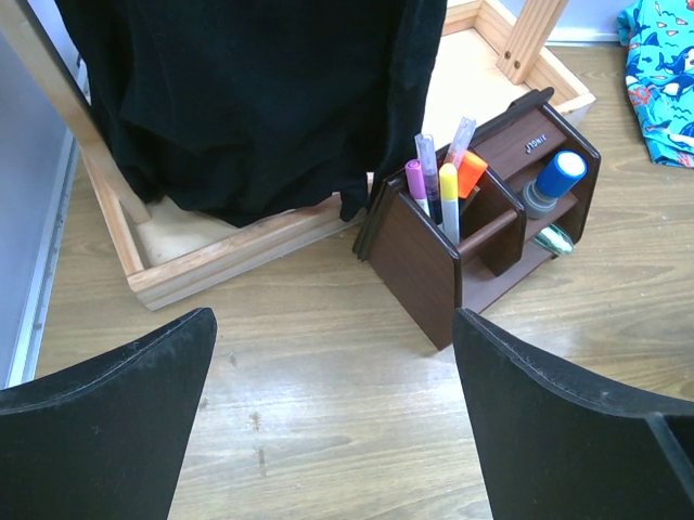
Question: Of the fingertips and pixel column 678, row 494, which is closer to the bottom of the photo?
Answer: Pixel column 678, row 494.

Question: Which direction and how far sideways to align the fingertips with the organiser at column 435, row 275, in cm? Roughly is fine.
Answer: Right 8 centimetres.

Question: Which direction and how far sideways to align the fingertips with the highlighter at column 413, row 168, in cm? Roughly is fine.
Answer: Right 5 centimetres.

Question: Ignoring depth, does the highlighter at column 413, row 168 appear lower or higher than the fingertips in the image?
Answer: Higher.

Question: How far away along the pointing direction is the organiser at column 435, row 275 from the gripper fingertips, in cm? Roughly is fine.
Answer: About 14 centimetres.

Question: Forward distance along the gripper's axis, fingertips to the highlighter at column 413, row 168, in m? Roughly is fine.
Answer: About 0.18 metres.

